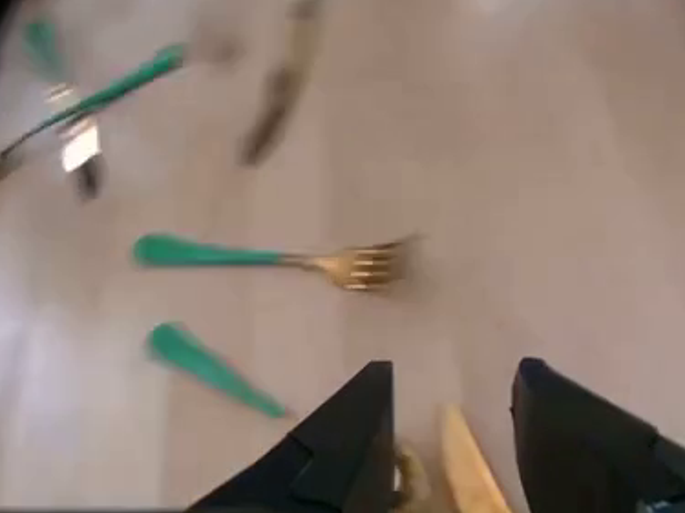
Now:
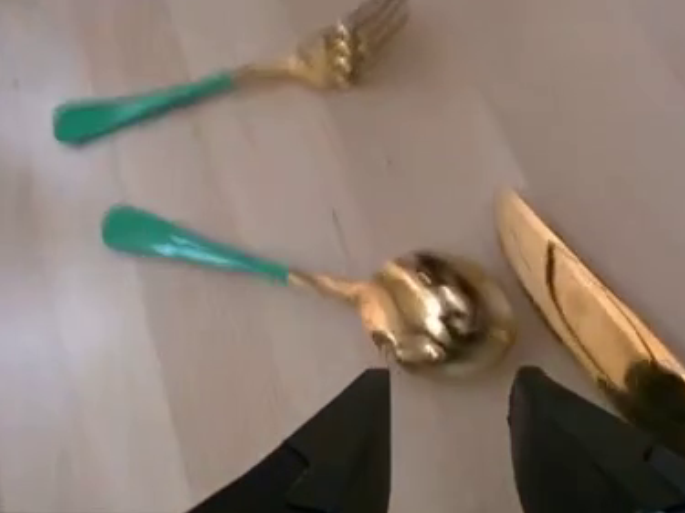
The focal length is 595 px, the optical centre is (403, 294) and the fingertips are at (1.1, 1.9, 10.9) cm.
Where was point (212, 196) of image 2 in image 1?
[241, 339]
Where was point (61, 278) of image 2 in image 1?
[104, 364]
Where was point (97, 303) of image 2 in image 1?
[128, 393]
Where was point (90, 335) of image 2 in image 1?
[114, 414]
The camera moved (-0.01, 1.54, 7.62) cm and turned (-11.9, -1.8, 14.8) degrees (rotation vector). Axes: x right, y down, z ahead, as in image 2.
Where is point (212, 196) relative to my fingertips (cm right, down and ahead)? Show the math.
Same point in image 1: (241, 339)
Lens distortion: small
Without the rotation = (241, 339) rotated by (11.9, 1.8, -14.8) degrees = (262, 254)
Disparity in y = 254 - 196 = 58 px
Pixels from centre = 254 - 294 = -40 px
Depth = (focal length · move down - pixels from centre · move ahead) / disparity = (595 · 1.54 - (-40) · 7.62) / 58 = (916.3 - (-304.8)) / 58 = 1221.1 / 58 = 21.1 cm
Right of the camera = (x - centre x) · depth / focal length = (212 - 403) · 21.1 / 595 = -6.8 cm
Down from the camera = (y - centre y) · depth / focal length = (196 - 294) · 21.1 / 595 = -3.5 cm
From the fingertips = (right, down, depth) - fingertips = (-6.8, -3.5, 21.1) - (1.1, 1.9, 10.9) = (-7.9, -5.4, 10.2) cm
Would closing now pinch that exact spot? no
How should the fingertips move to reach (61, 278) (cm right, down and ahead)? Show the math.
Same point in image 1: (104, 364)
Lens distortion: small
Without the rotation = (104, 364) rotated by (11.9, 1.8, -14.8) degrees = (142, 311)
Disparity in x = 142 - 61 = 81 px
Pixels from centre = 142 - 403 = -261 px
Depth = (focal length · move right - pixels from centre · move ahead) / disparity = (595 · (-0.01) - (-261) · 7.62) / 81 = (-5.95 - (-1988.82)) / 81 = 1982.87 / 81 = 24.5 cm
Right of the camera ≈ -14.3 cm
Down from the camera ≈ -0.7 cm
From the fingertips = (right, down, depth) - fingertips = (-14.3, -0.7, 24.5) - (1.1, 1.9, 10.9) = (-15.4, -2.6, 13.6) cm
Would closing now pinch that exact spot? no
